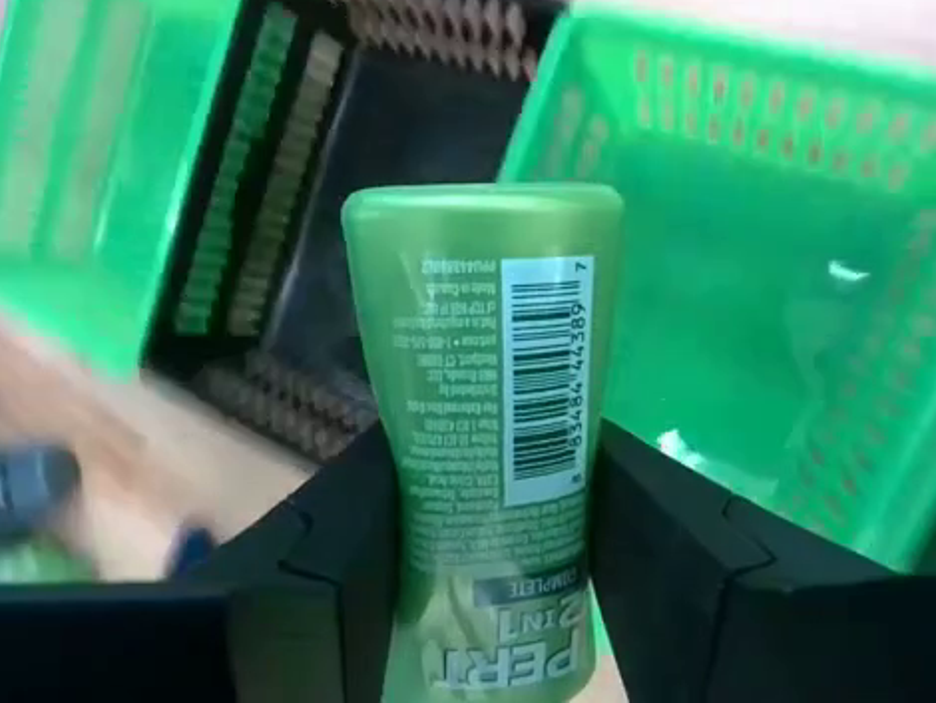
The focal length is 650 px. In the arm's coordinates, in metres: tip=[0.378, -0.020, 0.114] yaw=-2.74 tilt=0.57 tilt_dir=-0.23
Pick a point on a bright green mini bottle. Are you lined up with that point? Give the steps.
Bright green mini bottle: pixel (488, 385)
Where the gripper would land: (501, 453)
Offset right in the image: about 0.012 m
Offset up in the image: about 0.015 m
Image right, in the arm's axes = (cos(yaw), sin(yaw)) = (cos(-2.74), sin(-2.74)) = (-0.920, -0.391)
Image up, in the arm's axes = (-sin(yaw), cos(yaw)) = (0.391, -0.920)
Move = offset right * image right + offset up * image up = 0.012 * (-0.920, -0.391) + 0.015 * (0.391, -0.920) = (-0.005, -0.018) m
New position = tip + move = (0.378, -0.020) + (-0.005, -0.018) = (0.373, -0.038) m
Distance to move = sqrt((-0.005)^2 + (-0.018)^2) = 0.019 m
Lined up (within 0.02 m)? 0.019 < 0.02, so yes
